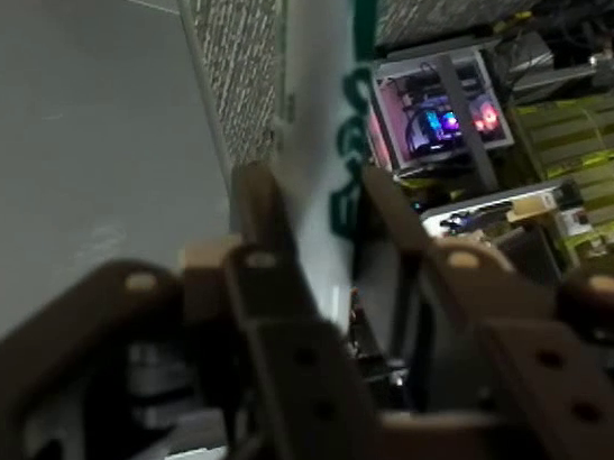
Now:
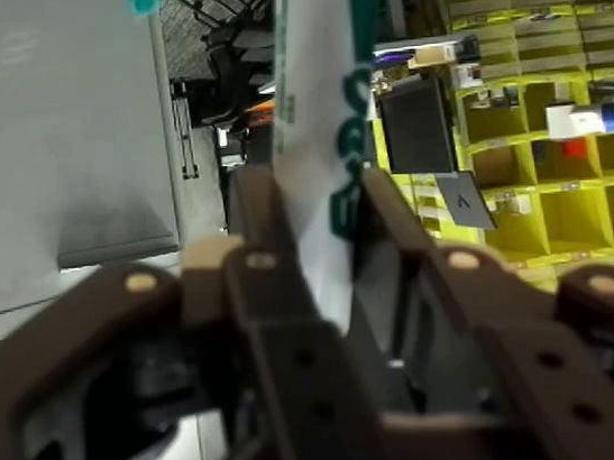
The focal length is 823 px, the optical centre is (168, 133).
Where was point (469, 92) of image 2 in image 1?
[580, 240]
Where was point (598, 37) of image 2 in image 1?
out of view
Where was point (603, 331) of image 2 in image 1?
on the gripper
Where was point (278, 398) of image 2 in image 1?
on the gripper
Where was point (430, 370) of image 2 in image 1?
on the gripper
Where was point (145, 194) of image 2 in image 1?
hidden
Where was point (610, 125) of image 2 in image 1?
out of view
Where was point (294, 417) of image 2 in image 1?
on the gripper
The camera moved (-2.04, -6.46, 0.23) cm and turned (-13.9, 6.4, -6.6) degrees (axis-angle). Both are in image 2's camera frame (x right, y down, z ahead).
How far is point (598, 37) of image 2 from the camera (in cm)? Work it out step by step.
Match in image 1: out of view, so can't triangulate
Depth by eye: about 368.3 cm
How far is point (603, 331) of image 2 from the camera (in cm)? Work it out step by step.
Match in image 1: it moves with the camera, so can't triangulate
Depth by eye: about 11.4 cm
